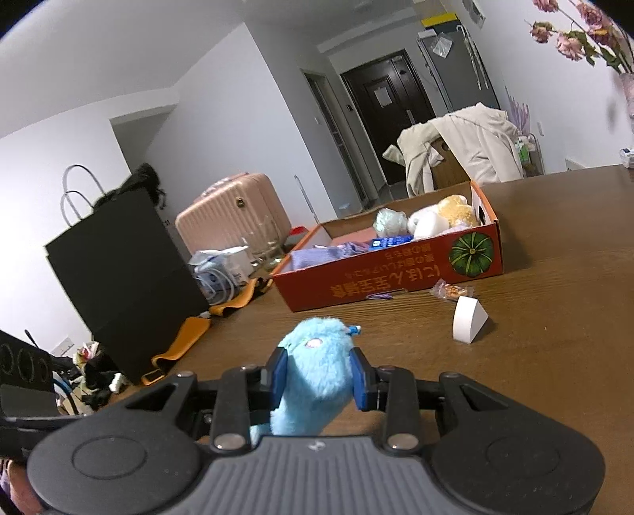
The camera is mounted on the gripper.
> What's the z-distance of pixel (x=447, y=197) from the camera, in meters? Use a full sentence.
Seen from the camera, pixel (x=447, y=197) lies at a depth of 0.46 m.
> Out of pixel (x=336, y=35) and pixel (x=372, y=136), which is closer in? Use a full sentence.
Of the two, pixel (x=336, y=35) and pixel (x=372, y=136), the one nearest the camera is pixel (x=336, y=35).
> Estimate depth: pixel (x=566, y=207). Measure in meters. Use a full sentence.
The estimated depth of pixel (x=566, y=207) from the camera is 0.37 m.
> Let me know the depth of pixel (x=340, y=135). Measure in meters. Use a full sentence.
From the lens, pixel (x=340, y=135) is about 3.62 m away.
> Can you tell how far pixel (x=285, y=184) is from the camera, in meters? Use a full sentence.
The camera is separated from pixel (x=285, y=184) by 3.01 m.
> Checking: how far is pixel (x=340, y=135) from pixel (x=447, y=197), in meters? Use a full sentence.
Pixel (x=340, y=135) and pixel (x=447, y=197) sit about 3.68 m from each other.
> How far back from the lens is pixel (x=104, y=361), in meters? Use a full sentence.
Seen from the camera, pixel (x=104, y=361) lies at a depth of 0.50 m.
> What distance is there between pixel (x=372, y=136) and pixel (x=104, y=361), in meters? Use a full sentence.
Pixel (x=372, y=136) and pixel (x=104, y=361) are 4.83 m apart.
